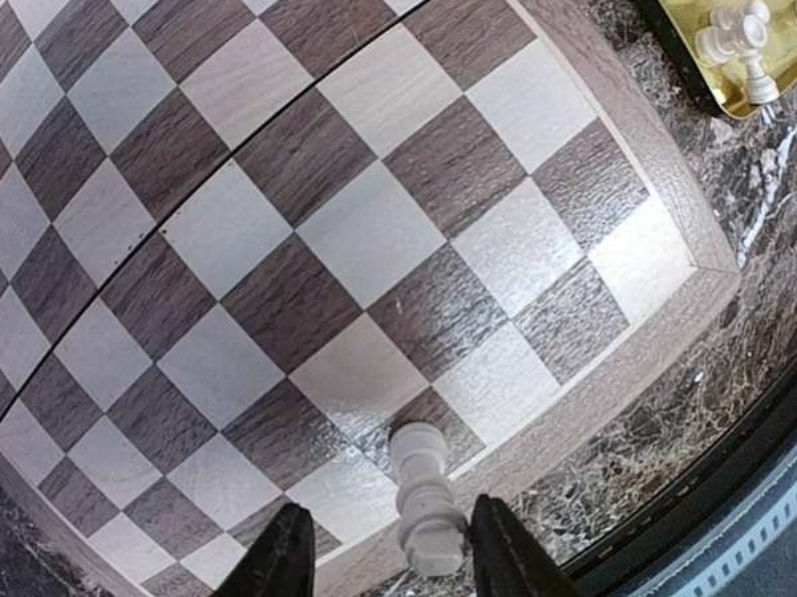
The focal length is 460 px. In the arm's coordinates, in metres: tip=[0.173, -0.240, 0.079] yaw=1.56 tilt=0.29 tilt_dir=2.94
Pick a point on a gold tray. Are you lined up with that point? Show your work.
Gold tray: pixel (694, 16)
Where the gripper would land: (394, 521)
Gap right in the picture ≈ 0.134 m
Gap up in the picture ≈ 0.153 m
Picture right, in the arm's axes = (cos(yaw), sin(yaw)) = (cos(1.56), sin(1.56)) = (0.011, 1.000)
Picture up, in the arm's axes = (-sin(yaw), cos(yaw)) = (-1.000, 0.011)
Move = gap right · picture right + gap up · picture up = 0.134 · (0.011, 1.000) + 0.153 · (-1.000, 0.011) = (-0.152, 0.136) m
New position = tip + move = (0.173, -0.240) + (-0.152, 0.136) = (0.021, -0.104) m
Length of the move = √((-0.152)² + 0.136²) = 0.204 m
Lined up (within 0.02 m)? 0.204 ≥ 0.02, so no
